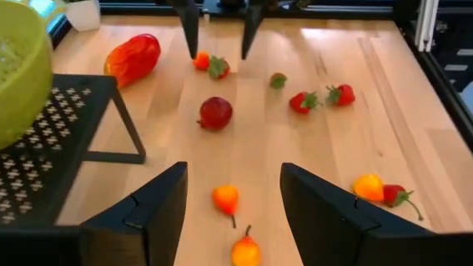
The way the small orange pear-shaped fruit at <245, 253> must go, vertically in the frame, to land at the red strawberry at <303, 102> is up.
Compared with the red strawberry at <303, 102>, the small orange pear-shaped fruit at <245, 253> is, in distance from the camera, closer.
